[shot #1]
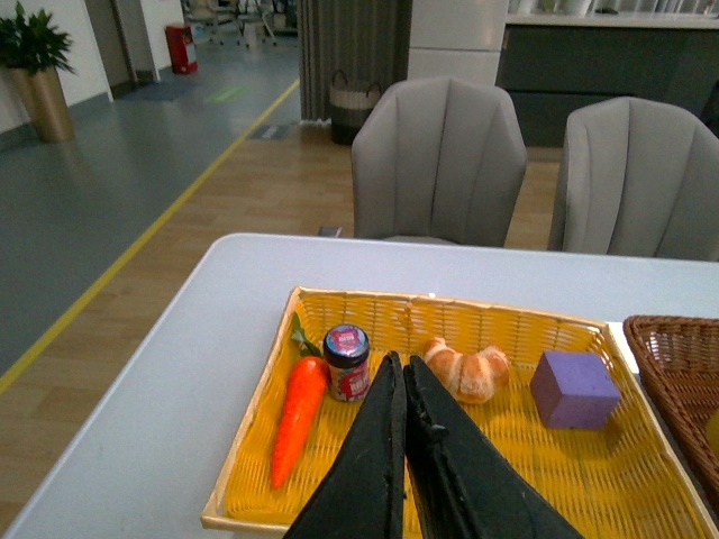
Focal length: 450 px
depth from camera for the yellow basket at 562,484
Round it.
About 0.42 meters
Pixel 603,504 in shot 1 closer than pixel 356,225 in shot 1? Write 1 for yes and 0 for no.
1
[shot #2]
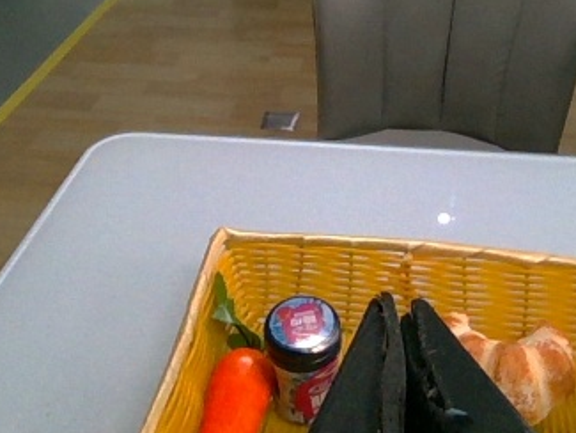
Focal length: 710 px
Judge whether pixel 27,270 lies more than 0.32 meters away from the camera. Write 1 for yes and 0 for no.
1
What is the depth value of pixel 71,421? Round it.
About 0.50 meters
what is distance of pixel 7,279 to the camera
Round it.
About 0.63 meters
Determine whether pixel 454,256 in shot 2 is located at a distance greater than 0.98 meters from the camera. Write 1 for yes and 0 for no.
0
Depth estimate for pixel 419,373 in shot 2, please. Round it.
About 0.08 meters
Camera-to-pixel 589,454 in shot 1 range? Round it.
About 0.45 meters
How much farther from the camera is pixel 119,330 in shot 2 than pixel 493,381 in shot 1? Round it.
0.09 meters
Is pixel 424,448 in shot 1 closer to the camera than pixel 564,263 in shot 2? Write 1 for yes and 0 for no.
1
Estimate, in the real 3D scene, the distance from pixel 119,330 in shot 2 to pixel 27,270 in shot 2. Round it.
About 0.13 meters
